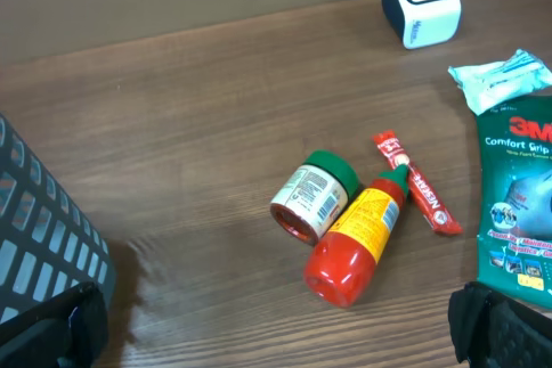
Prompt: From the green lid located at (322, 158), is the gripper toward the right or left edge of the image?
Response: Left

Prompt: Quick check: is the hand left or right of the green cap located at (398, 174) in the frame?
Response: Left

